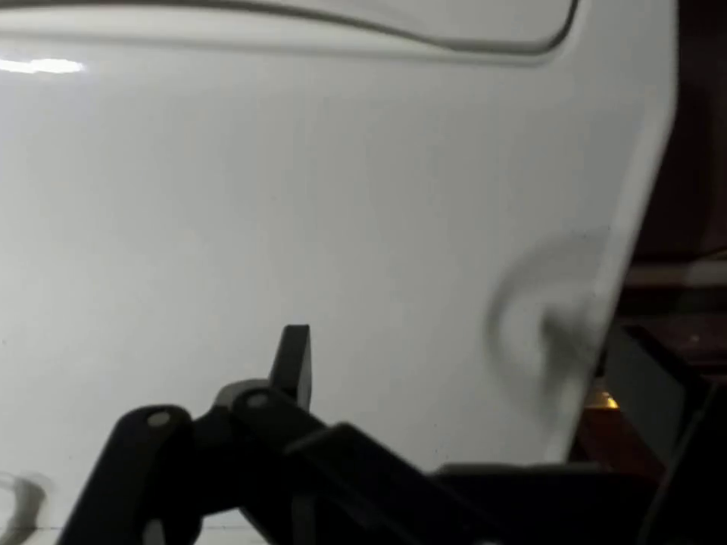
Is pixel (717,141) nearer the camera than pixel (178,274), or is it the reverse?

pixel (178,274)

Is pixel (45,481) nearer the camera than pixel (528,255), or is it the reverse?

pixel (528,255)

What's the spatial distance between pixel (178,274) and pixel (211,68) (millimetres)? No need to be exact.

around 148 millimeters

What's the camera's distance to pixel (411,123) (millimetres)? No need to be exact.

around 359 millimeters

